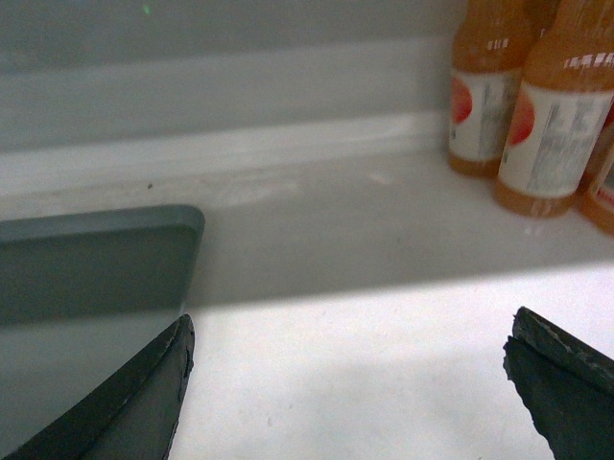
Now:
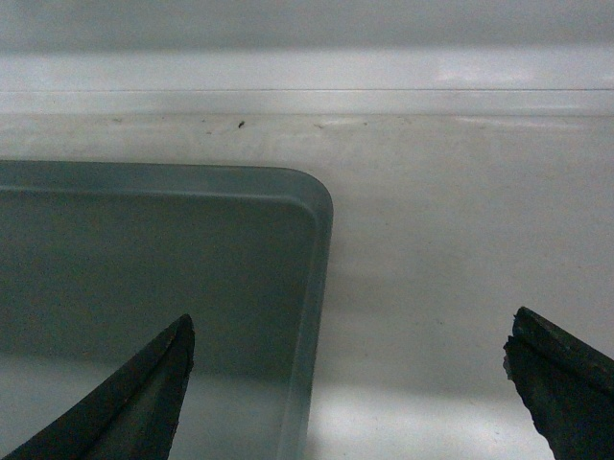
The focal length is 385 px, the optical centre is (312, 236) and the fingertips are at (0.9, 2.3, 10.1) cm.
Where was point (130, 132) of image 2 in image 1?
[66, 200]
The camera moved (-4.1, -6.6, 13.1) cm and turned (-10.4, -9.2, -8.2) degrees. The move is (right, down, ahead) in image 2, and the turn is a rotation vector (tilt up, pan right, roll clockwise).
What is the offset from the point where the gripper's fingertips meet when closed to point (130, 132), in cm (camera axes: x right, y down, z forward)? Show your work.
In image 1: (66, 200)
Lens distortion: small
With the camera's turn undone = (66, 200) rotated by (10.4, 9.2, 8.2) degrees = (150, 104)
Parallax in y = 104 − 132 = -28 px
Pixels from centre = 104 − 236 = -132 px
Depth = (focal length × move down − pixels from centre × move ahead) / parallax = (385 × (-6.6) − (-132) × 13.1) / (-28) = (-2541 − (-1729.2)) / (-28) = -811.8 / (-28) = 29.0 cm
Right of the camera ≈ -13.8 cm
Down from the camera ≈ -7.9 cm
Offset = (right, down, depth) − fingertips = (-13.8, -7.9, 29.0) − (0.9, 2.3, 10.1) = (-14.7, -10.2, 18.9) cm
Between the fingers? no
